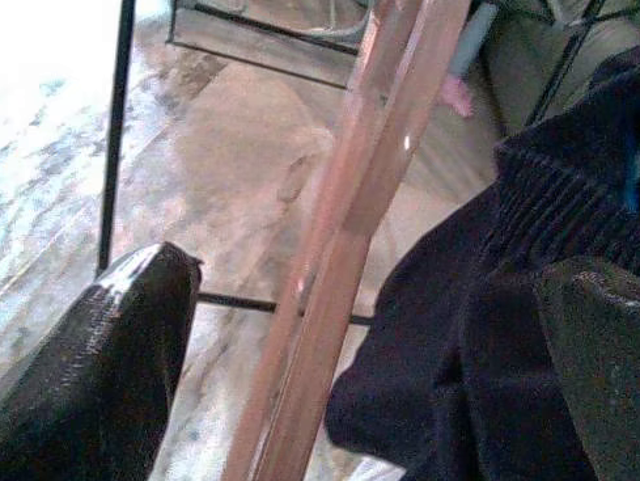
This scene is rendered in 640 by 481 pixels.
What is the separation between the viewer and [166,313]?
8.2 centimetres

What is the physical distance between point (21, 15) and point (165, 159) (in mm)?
462

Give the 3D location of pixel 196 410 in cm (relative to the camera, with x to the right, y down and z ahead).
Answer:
(-18.3, 25.3, 78.1)

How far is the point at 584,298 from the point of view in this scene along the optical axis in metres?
0.086

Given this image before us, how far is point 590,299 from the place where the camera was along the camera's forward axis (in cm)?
8.5

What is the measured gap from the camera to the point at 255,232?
99.6 centimetres

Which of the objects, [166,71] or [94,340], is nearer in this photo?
[94,340]

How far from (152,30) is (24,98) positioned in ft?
1.149

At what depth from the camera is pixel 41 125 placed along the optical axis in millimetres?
968

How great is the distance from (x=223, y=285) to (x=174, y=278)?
0.840m

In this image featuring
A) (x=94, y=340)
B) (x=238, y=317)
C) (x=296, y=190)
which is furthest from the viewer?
(x=296, y=190)

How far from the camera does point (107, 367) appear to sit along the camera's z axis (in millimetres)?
64

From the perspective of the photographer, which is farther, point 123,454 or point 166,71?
point 166,71

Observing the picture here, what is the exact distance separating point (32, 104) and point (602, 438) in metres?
1.116

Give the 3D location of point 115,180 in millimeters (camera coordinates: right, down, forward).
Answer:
(-277, -82, 714)

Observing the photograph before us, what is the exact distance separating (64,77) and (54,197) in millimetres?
295

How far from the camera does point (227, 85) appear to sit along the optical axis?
3.890ft

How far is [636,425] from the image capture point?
0.074 metres

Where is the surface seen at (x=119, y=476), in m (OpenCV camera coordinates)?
(-0.026, 0.031, 0.068)

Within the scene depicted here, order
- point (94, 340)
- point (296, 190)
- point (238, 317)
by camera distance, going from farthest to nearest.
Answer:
point (296, 190) > point (238, 317) > point (94, 340)

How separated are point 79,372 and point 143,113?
108.6cm

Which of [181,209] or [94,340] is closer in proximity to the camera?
[94,340]

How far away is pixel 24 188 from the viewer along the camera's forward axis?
0.888m
